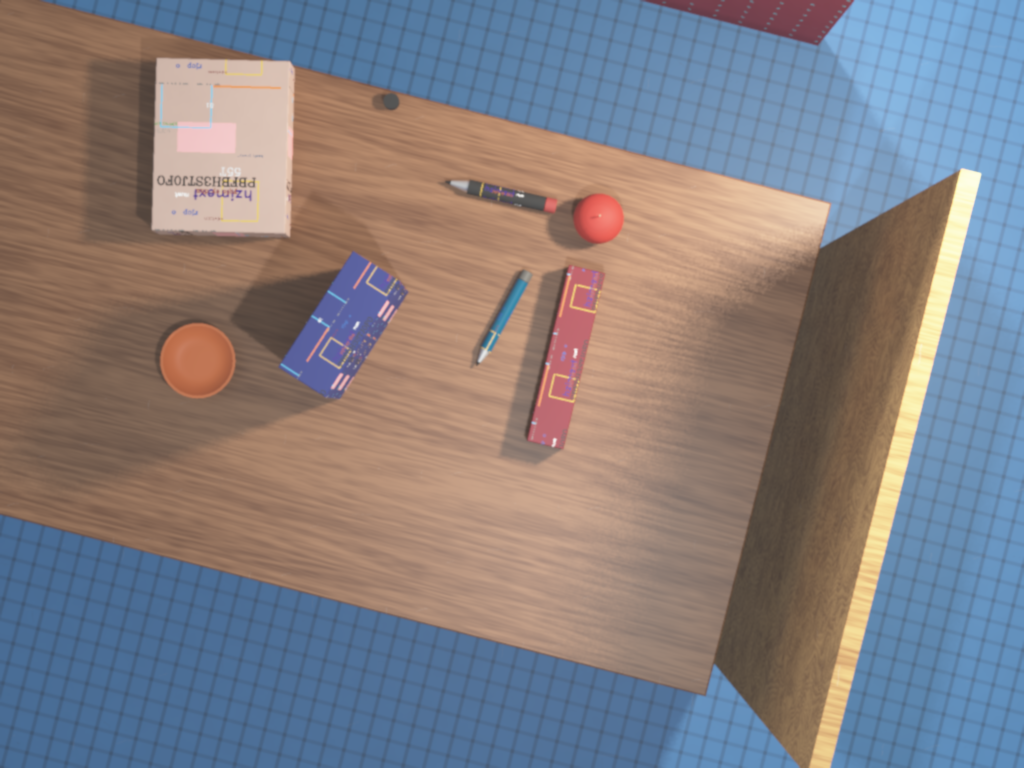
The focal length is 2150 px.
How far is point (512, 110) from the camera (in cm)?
336.2
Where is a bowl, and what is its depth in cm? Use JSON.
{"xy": [197, 360], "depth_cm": 257.7}
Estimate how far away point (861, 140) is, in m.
3.361
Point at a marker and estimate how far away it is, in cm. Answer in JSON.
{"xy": [504, 314], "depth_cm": 256.8}
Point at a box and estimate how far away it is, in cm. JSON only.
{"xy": [223, 147], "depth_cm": 252.7}
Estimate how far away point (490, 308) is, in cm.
258.2
